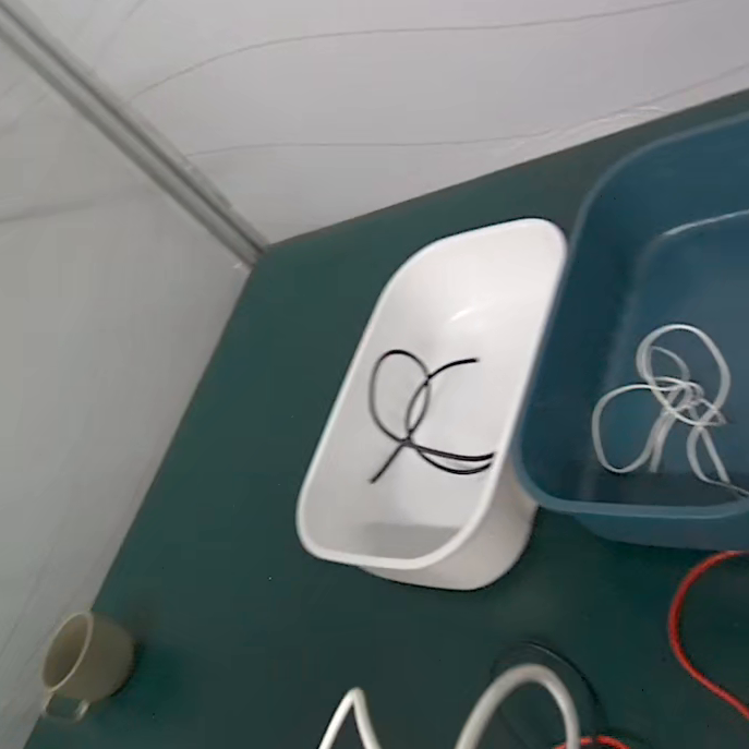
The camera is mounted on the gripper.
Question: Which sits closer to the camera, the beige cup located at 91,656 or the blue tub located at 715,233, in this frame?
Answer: The blue tub, it seems.

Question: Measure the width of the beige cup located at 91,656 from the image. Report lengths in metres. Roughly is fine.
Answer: Maybe 0.07 metres.

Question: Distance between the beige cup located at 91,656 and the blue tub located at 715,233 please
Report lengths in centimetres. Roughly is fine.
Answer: approx 57 centimetres

